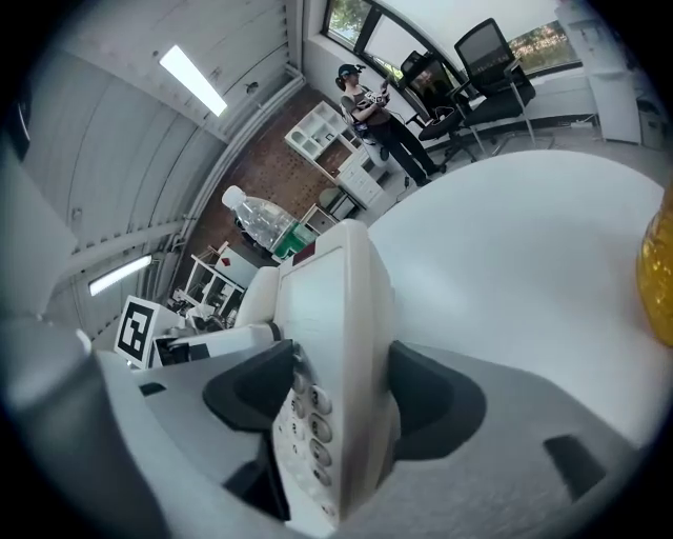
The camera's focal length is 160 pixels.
Question: depth from camera for pixel <390, 136>
Give it in meters.
Answer: Seen from the camera, pixel <390, 136> lies at a depth of 1.3m.

Question: Tell me if pixel <196, 292> is nearer to the camera than 5m.
Answer: Yes

Question: Which one is farther, camera-wise: pixel <327, 171> or pixel <375, 163>?
Answer: From the camera's viewpoint, the farther of pixel <327, 171> and pixel <375, 163> is pixel <327, 171>.

